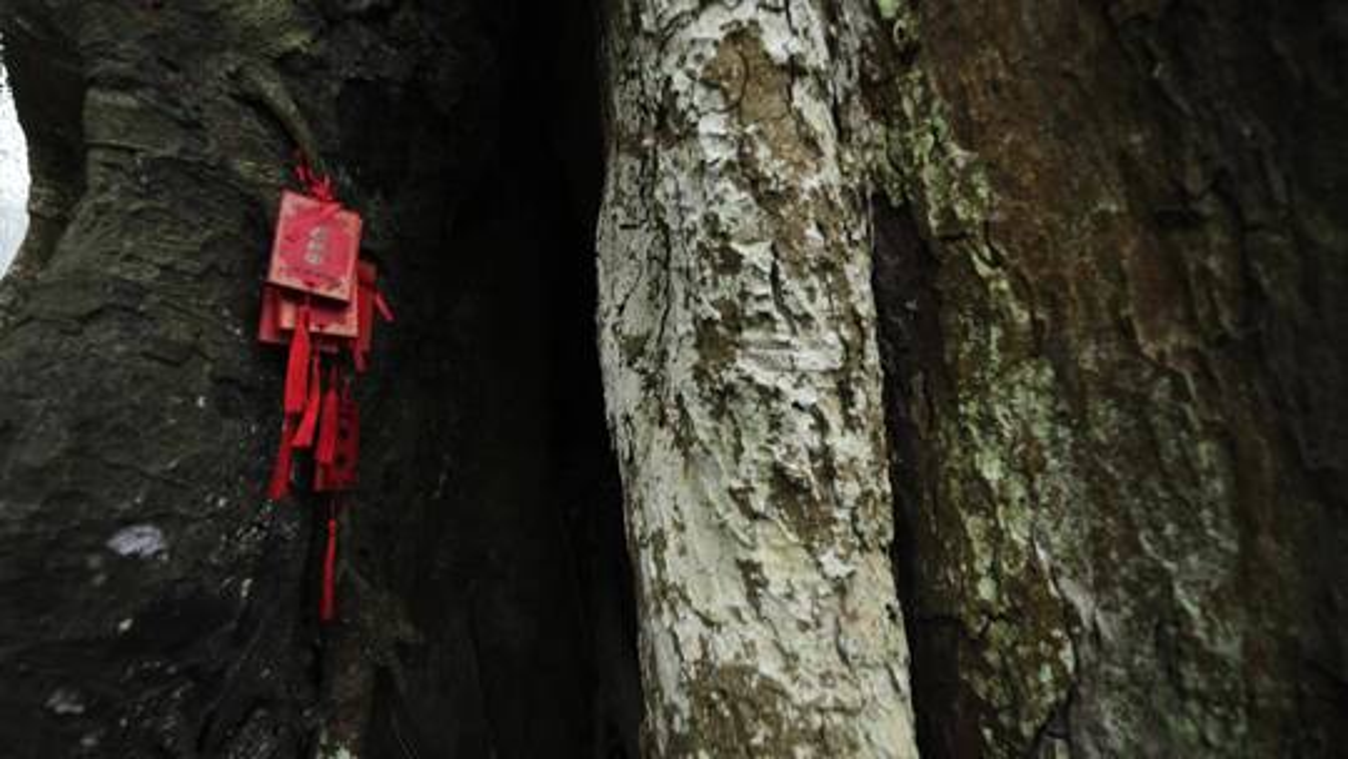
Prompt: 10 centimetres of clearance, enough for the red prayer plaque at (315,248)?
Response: Yes.

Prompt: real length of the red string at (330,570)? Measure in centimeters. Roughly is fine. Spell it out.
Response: Ten centimetres.

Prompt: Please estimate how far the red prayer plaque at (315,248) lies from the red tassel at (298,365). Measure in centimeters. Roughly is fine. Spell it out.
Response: Nine centimetres.

